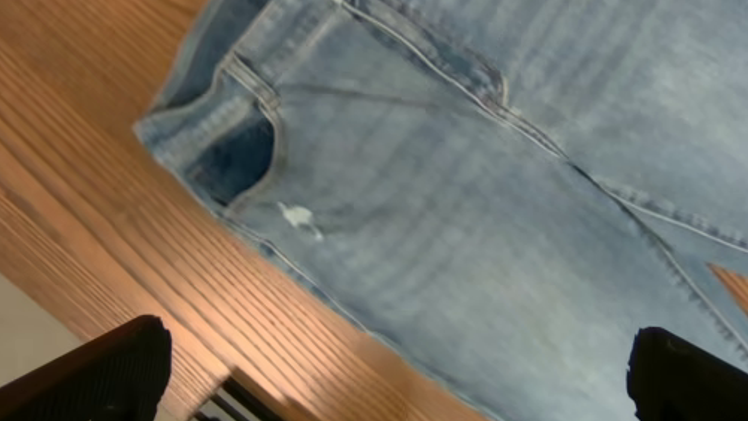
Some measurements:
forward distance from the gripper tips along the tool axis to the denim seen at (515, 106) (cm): 29.7
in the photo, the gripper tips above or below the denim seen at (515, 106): below
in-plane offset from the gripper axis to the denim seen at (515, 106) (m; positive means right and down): +0.089, +0.050
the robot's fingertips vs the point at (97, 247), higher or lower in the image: lower
